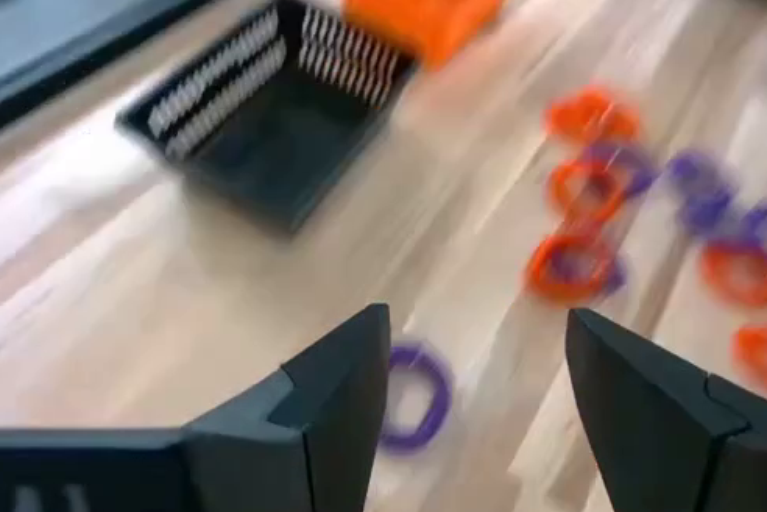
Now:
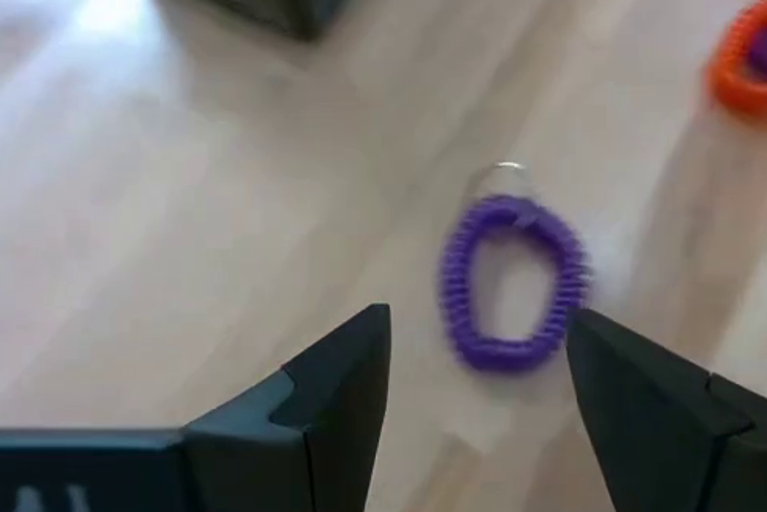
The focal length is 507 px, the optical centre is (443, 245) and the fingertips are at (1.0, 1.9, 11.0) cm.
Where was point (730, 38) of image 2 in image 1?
[539, 251]
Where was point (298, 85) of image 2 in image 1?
[282, 263]
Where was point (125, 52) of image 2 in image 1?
[163, 234]
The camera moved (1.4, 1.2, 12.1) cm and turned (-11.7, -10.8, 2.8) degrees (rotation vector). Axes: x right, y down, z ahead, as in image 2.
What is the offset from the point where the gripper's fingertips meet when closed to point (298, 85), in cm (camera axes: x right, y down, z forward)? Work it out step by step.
In image 1: (282, 263)
Lens distortion: small
Corrected for the turn = (282, 263) rotated by (11.7, 10.8, -2.8) degrees = (380, 165)
Disparity in x = 380 - 298 = 82 px
Pixels from centre = 380 - 443 = -63 px
Depth = (focal length * move right - pixels from centre * move ahead) / disparity = (507 * 1.4 - (-63) * 12.1) / 82 = (709.8 - (-762.3)) / 82 = 1472.1 / 82 = 18.0 cm
Right of the camera = (x - centre x) * depth / focal length = (298 - 443) * 18.0 / 507 = -5.1 cm
Down from the camera = (y - centre y) * depth / focal length = (85 - 245) * 18.0 / 507 = -5.7 cm
Offset = (right, down, depth) - fingertips = (-5.1, -5.7, 18.0) - (1.0, 1.9, 11.0) = (-6.1, -7.6, 7.0) cm
Would the fingertips close on that exact spot? no
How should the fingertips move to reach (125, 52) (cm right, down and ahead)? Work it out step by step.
In image 1: (163, 234)
Lens distortion: small
Corrected for the turn = (163, 234) rotated by (11.7, 10.8, -2.8) degrees = (270, 144)
Disparity in x = 270 - 125 = 145 px
Pixels from centre = 270 - 443 = -173 px
Depth = (focal length * move right - pixels from centre * move ahead) / disparity = (507 * 1.4 - (-173) * 12.1) / 145 = (709.8 - (-2093.3)) / 145 = 2803.1 / 145 = 19.3 cm
Right of the camera: about -12.3 cm
Down from the camera: about -7.5 cm
Offset = (right, down, depth) - fingertips = (-12.3, -7.5, 19.3) - (1.0, 1.9, 11.0) = (-13.3, -9.4, 8.3) cm
Would the fingertips close on that exact spot? no
